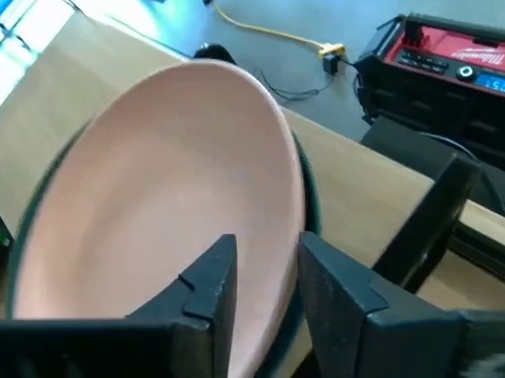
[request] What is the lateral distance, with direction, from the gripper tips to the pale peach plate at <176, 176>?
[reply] 1.8 in to the left
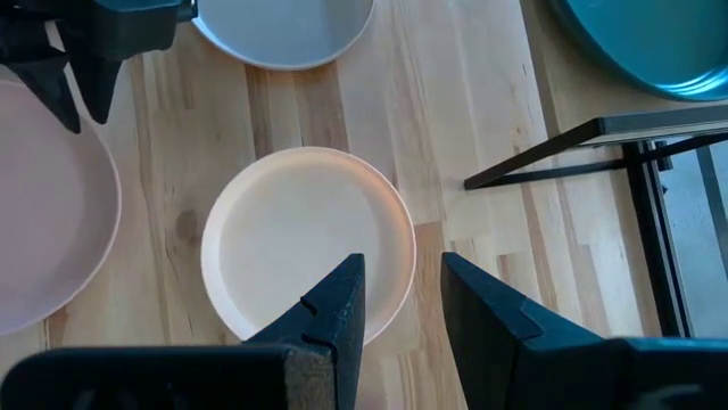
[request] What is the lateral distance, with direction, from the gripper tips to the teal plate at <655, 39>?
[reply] 7.4 in to the right
